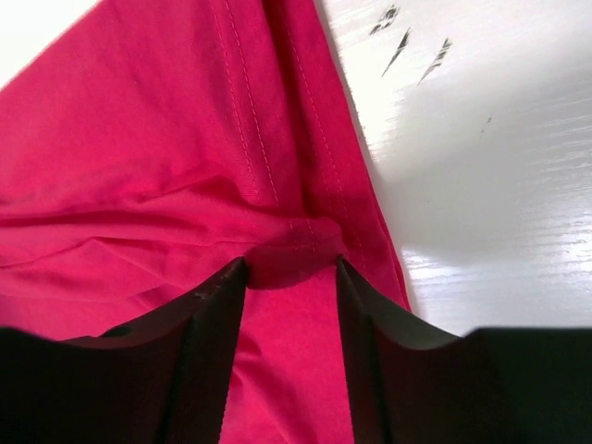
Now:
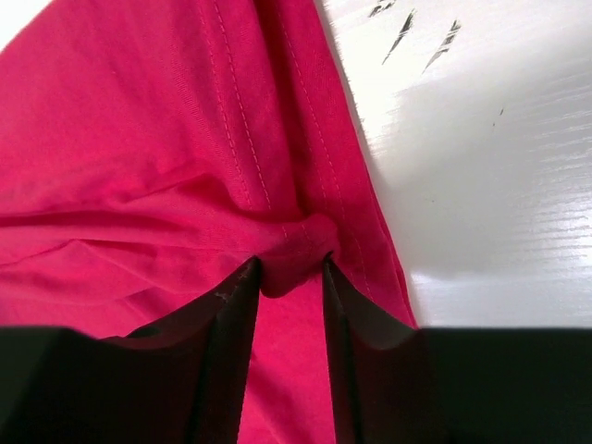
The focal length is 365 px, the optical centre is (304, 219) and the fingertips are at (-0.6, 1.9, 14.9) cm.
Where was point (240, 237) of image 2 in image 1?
[249, 234]
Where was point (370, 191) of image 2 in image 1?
[370, 192]
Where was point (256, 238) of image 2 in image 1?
[264, 236]
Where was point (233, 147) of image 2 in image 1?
[246, 149]
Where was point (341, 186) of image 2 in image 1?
[344, 188]
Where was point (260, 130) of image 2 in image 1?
[270, 134]
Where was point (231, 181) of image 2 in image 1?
[243, 181]
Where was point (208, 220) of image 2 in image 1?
[219, 218]
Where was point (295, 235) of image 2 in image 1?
[301, 233]
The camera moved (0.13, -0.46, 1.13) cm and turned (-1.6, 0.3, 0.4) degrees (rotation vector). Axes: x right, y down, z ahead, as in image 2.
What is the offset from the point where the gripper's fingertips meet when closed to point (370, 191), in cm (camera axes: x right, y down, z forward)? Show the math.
In image 1: (370, 192)
Lens distortion: small, but the shift is too small to rely on once the turn is undone
Depth by eye ≈ 13.7 cm
Right of the camera = (x − centre x) × depth ÷ focal length = (370 − 304) × 13.7 ÷ 365 = 2.5 cm
Down from the camera = (y − centre y) × depth ÷ focal length = (191 − 219) × 13.7 ÷ 365 = -1.1 cm
Offset = (right, down, depth) − fingertips = (2.5, -1.1, 13.7) − (-0.6, 1.9, 14.9) = (3.1, -3.0, -1.2) cm
Is that point where the fingertips would close? no
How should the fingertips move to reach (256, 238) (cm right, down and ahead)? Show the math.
In image 1: (264, 236)
Lens distortion: small
Without the rotation = (264, 236) rotated by (1.6, -0.3, -0.4) degrees = (262, 226)
Shift in y = 226 − 238 = -12 px
Pixels from centre = 226 − 219 = 7 px
Depth = (focal length × move down − pixels from centre × move ahead) ÷ shift = (365 × (-0.46) − 7 × 1.13) ÷ (-12) = (-167.9 − 7.91) ÷ (-12) = -175.81 ÷ (-12) = 14.7 cm
Right of the camera = (x − centre x) × depth ÷ focal length = (256 − 304) × 14.7 ÷ 365 = -1.9 cm
Down from the camera = (y − centre y) × depth ÷ focal length = (238 − 219) × 14.7 ÷ 365 = 0.8 cm
Offset = (right, down, depth) − fingertips = (-1.9, 0.8, 14.7) − (-0.6, 1.9, 14.9) = (-1.3, -1.1, -0.2) cm
Is that point where the fingertips would close? maybe
